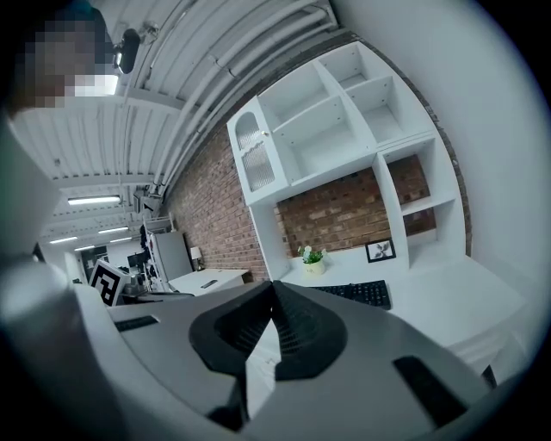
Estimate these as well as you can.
Find a keyboard. Give the pixel, then the depth in m. x=357, y=294, 0.38 m
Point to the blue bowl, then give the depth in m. not in the image
